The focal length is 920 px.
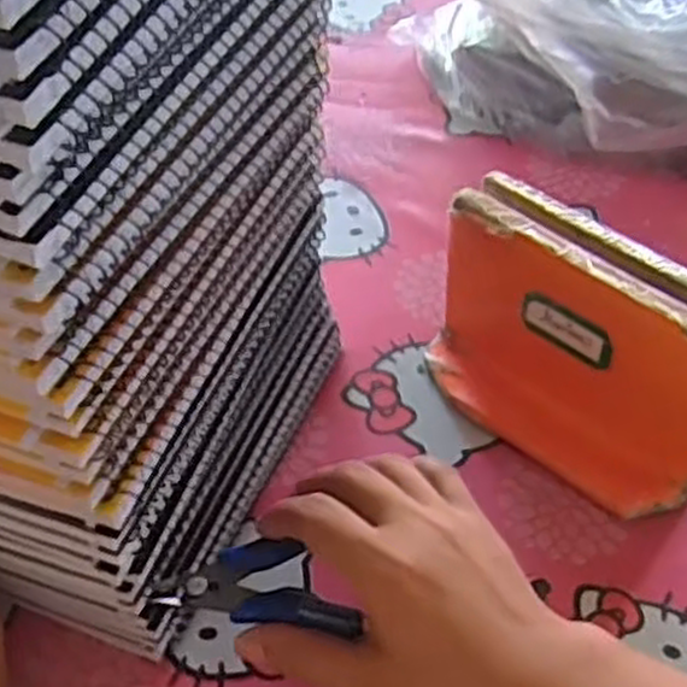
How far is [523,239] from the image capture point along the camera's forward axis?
0.426 m

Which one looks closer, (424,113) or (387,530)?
(387,530)

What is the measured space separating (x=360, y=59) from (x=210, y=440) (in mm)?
415

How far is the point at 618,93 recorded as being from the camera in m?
0.527

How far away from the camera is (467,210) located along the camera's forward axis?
0.442 meters

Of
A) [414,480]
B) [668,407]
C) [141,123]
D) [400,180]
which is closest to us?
[141,123]

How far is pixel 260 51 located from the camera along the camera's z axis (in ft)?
1.107

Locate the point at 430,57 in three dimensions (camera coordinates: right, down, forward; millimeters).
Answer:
(66, -216, 693)

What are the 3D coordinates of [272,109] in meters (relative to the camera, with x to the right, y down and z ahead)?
(-0.027, -0.091, 0.363)

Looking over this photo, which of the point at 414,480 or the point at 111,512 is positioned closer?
the point at 111,512

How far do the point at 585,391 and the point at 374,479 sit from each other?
0.140 meters

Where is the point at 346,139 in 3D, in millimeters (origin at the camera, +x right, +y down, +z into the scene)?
(3, -143, 649)

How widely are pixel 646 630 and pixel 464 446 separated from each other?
129 mm

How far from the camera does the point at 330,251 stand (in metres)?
0.579

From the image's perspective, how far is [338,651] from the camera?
1.149ft

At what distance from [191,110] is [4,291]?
3.35 inches

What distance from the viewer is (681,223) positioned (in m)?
0.585

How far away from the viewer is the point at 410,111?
26.29 inches

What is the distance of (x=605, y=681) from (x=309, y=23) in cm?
27.4

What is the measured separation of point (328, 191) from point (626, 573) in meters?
0.314

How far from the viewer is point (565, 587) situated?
0.427m

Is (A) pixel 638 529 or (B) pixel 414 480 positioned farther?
(A) pixel 638 529

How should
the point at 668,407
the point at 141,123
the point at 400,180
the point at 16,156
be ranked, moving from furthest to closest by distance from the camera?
the point at 400,180 > the point at 668,407 > the point at 141,123 > the point at 16,156
